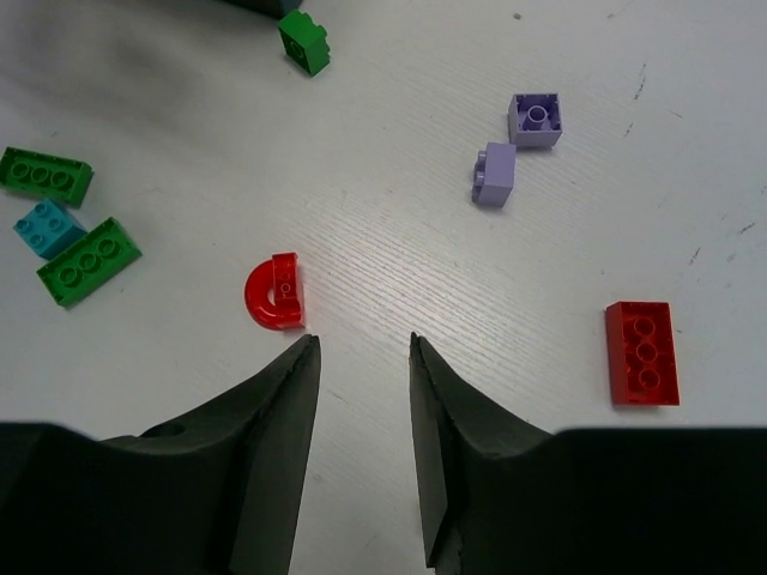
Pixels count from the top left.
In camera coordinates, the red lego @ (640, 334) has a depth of 29.1 centimetres.
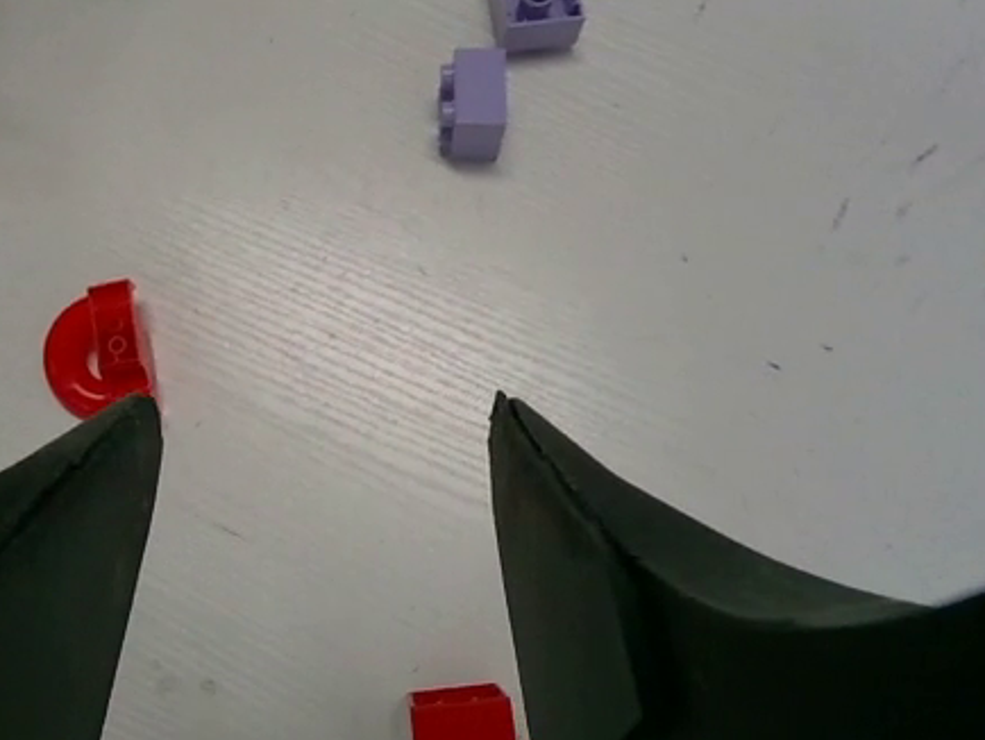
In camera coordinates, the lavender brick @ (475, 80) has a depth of 33.0 centimetres.
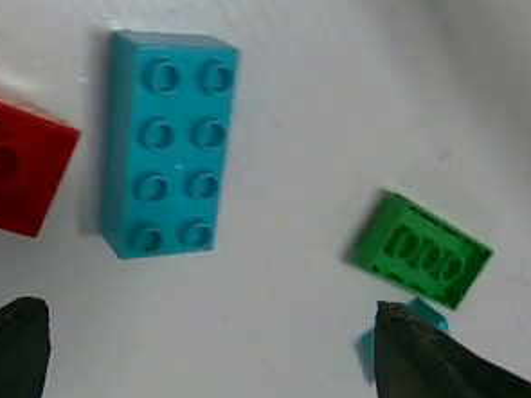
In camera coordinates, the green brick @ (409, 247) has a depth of 28.2 centimetres.
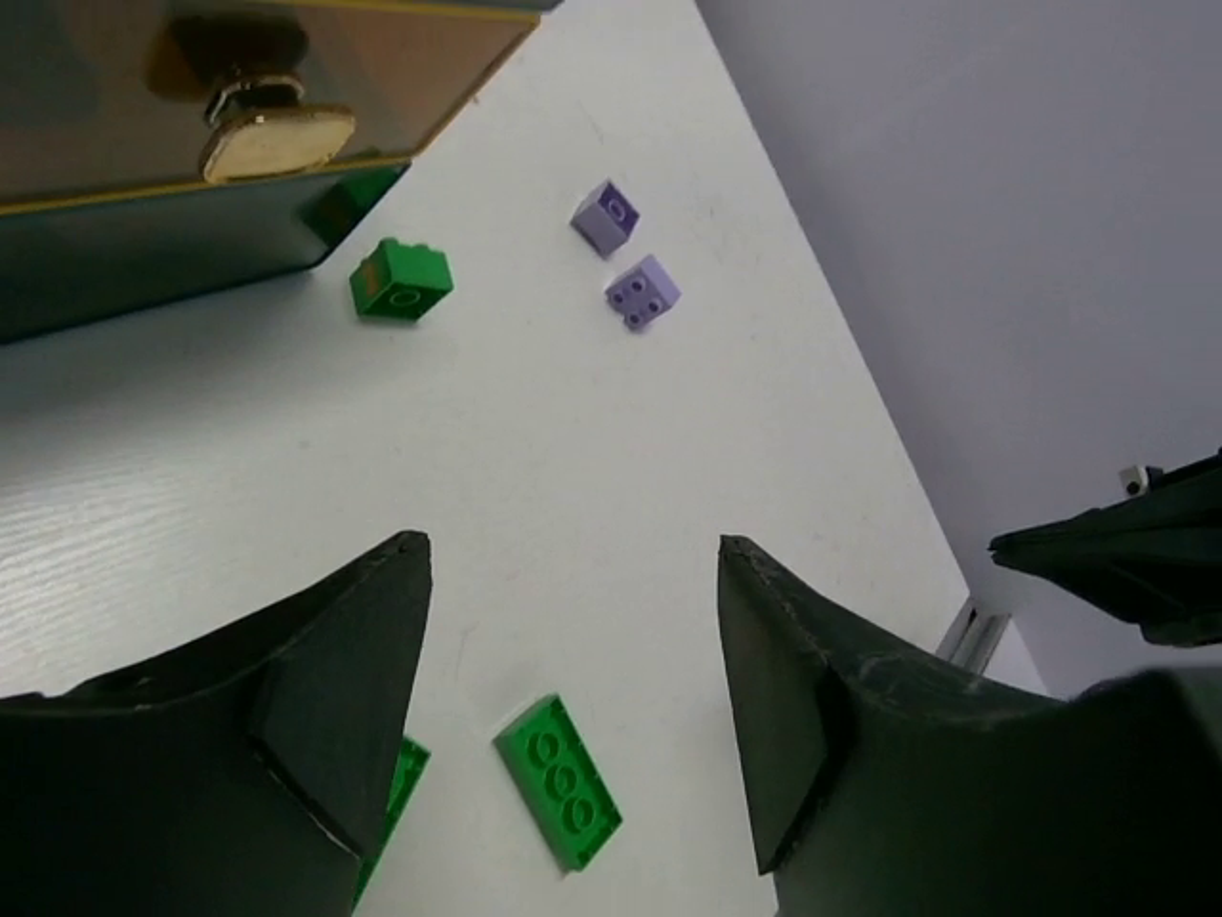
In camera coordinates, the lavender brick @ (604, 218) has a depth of 45.5 centimetres.
